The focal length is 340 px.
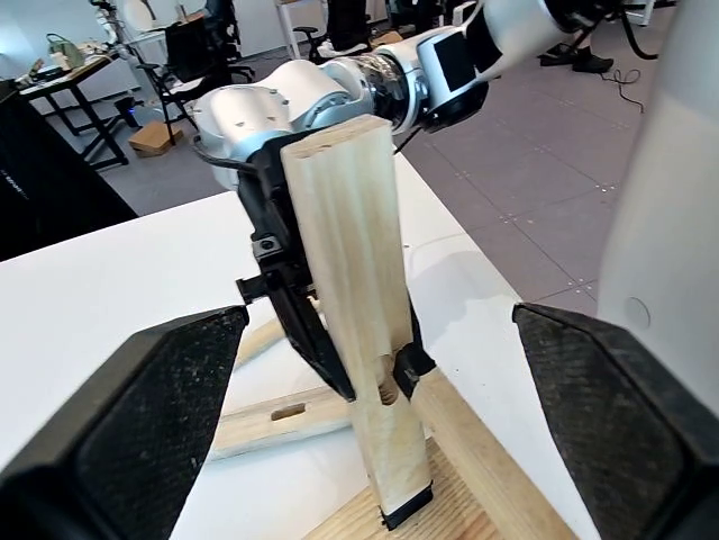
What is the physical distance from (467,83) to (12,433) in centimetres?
54.5

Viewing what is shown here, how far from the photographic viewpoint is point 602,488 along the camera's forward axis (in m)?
0.063

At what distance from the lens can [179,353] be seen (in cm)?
7.0

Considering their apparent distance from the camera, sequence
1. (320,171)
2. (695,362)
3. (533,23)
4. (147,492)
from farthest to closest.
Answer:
(533,23) > (695,362) > (320,171) > (147,492)

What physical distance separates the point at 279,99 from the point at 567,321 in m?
0.240

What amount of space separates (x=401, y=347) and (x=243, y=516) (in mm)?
204

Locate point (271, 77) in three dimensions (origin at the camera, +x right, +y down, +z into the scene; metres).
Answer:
(-0.074, -0.161, 0.256)

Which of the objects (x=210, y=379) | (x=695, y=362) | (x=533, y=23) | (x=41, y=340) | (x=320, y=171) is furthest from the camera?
(x=41, y=340)

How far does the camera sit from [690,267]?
0.570 ft

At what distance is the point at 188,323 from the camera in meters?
0.075

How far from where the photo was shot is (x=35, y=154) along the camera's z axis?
0.910 metres

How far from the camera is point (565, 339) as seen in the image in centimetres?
7.5

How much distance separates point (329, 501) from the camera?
249mm

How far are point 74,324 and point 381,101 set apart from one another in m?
0.459

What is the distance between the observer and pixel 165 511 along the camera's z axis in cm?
6.2

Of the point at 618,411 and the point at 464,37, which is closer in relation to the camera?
the point at 618,411

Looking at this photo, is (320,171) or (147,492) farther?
(320,171)

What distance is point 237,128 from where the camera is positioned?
0.211 m

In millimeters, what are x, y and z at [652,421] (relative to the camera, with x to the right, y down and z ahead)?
(44, 20, 53)

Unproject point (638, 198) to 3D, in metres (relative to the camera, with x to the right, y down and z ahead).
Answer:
(0.154, -0.053, 0.195)

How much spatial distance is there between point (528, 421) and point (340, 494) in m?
0.155

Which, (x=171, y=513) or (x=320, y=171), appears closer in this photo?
(x=171, y=513)

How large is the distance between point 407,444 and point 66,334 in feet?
1.514
